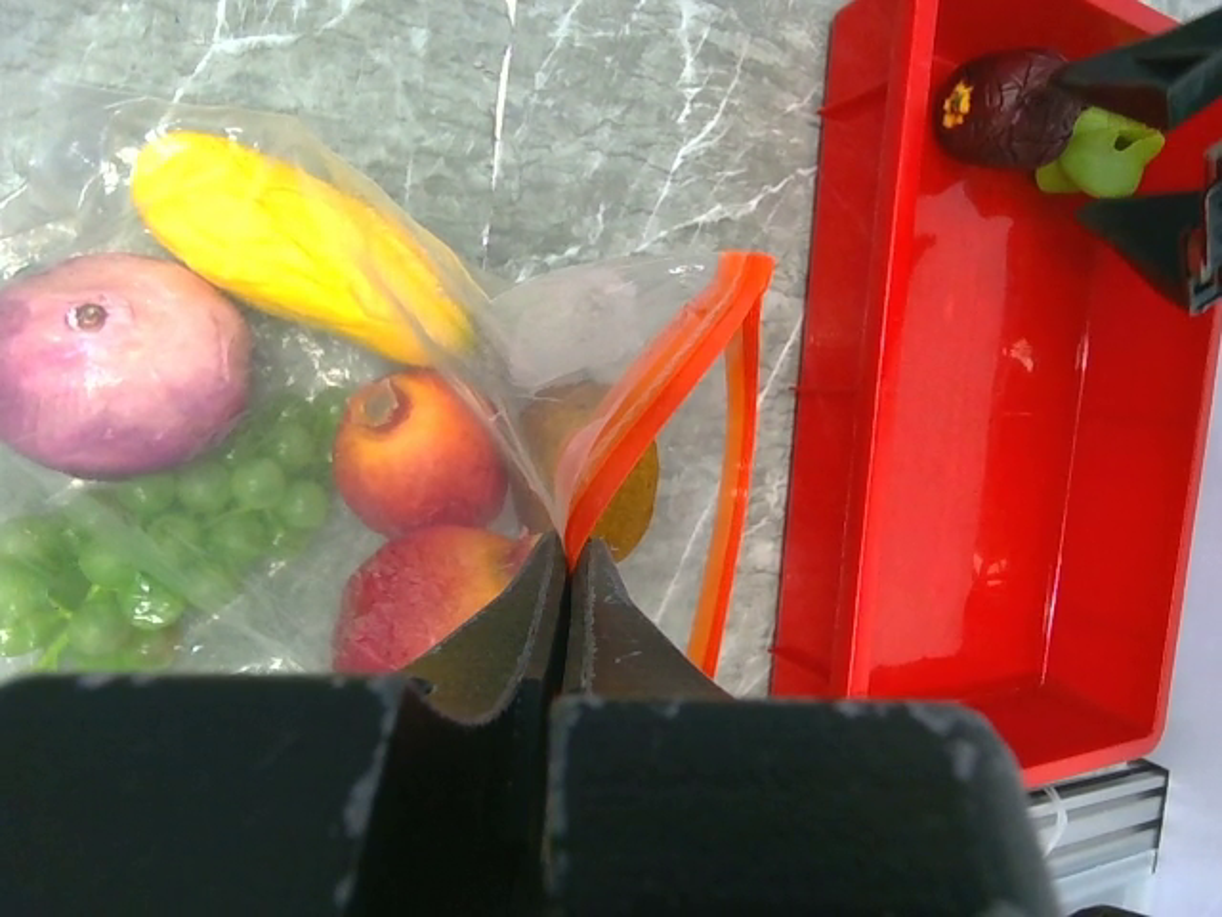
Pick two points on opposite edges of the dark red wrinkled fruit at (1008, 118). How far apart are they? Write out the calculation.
Actual size: about 5.9 cm
Opposite edges: (1008, 50), (1008, 167)
Size in pixels = 167 - 50 = 117 px
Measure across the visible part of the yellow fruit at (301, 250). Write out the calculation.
Actual size: about 4.7 cm
Opposite edges: (270, 312), (335, 187)
Size in pixels = sqrt((335 - 270)^2 + (312 - 187)^2) = 141 px
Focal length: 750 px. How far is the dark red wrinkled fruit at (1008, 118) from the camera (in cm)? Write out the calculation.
Distance = focal length * actual size / size in pixels = 750 * 5.9 / 117 = 37.8 cm
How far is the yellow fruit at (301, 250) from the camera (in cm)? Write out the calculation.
Distance = focal length * actual size / size in pixels = 750 * 4.7 / 141 = 25.0 cm
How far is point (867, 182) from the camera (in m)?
0.361
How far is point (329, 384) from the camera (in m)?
0.274
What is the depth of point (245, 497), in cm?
26.7
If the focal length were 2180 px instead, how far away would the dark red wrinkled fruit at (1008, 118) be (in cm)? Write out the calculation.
Distance = focal length * actual size / size in pixels = 2180 * 5.9 / 117 = 109.9 cm
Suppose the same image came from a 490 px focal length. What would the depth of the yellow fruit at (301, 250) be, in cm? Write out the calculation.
Distance = focal length * actual size / size in pixels = 490 * 4.7 / 141 = 16.3 cm
